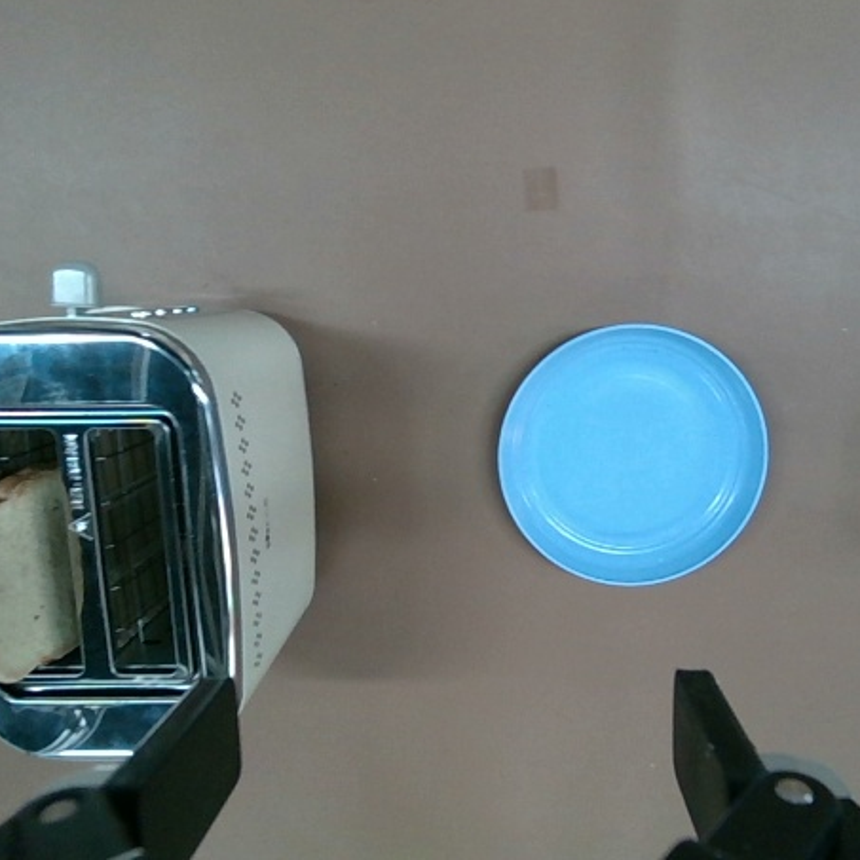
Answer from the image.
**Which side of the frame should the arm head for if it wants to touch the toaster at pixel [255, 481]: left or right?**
left

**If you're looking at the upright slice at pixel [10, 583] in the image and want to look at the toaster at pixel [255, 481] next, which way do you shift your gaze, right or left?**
right

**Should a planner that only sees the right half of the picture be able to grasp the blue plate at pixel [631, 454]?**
yes

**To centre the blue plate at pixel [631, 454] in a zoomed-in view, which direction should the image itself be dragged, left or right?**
left

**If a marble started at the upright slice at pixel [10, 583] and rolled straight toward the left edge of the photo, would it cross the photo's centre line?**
no

